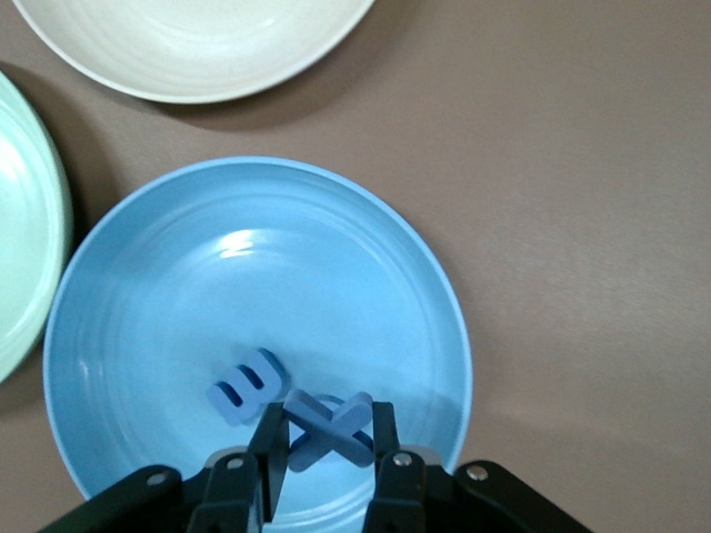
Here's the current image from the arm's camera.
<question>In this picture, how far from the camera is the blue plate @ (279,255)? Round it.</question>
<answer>21 cm</answer>
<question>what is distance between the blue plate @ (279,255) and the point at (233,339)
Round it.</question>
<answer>5 cm</answer>
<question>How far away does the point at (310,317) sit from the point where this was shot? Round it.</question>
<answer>21 cm</answer>
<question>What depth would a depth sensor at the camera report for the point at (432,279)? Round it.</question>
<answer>19 cm</answer>
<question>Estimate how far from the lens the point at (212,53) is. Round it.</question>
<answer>21 cm</answer>
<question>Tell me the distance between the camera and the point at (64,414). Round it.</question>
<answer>20 cm</answer>
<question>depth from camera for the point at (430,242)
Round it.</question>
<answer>21 cm</answer>
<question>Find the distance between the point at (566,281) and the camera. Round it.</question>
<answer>20 cm</answer>
